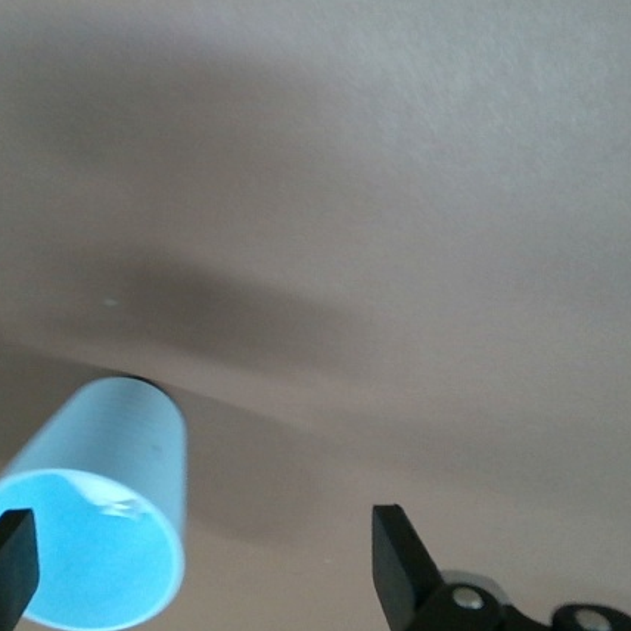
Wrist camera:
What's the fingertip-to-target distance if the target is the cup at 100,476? Distance is 44 mm.
